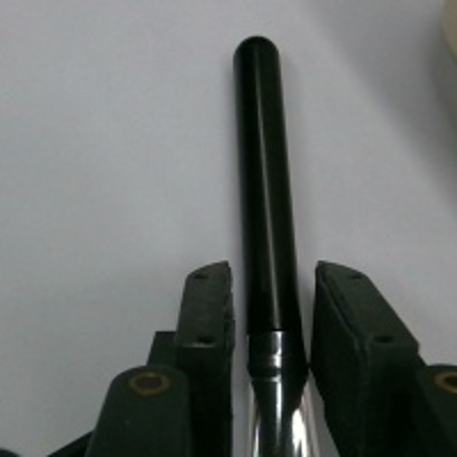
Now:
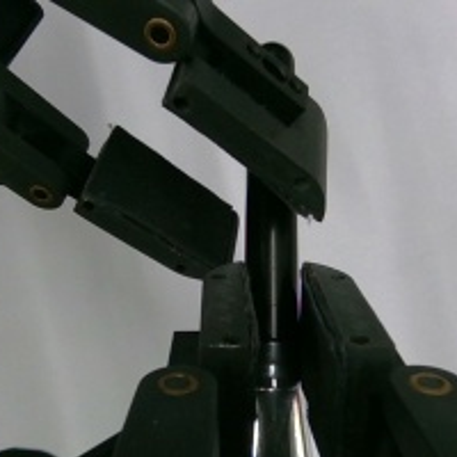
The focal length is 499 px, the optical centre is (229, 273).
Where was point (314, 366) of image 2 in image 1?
on the gripper
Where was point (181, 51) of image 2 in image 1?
moved
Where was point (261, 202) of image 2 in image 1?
moved
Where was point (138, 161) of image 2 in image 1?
moved
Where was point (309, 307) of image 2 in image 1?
on the gripper
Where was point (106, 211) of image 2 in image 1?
moved
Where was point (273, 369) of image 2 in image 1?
moved
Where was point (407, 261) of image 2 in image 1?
out of view
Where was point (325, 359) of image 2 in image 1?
on the gripper
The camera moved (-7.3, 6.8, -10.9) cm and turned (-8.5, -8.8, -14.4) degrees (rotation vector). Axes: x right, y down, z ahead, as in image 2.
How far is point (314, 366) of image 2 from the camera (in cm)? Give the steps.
In image 1: it moves with the camera, so can't triangulate
Depth ~ 8.4 cm
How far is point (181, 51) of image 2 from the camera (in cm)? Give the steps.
In image 1: it moved, so can't triangulate
Depth ~ 7.2 cm
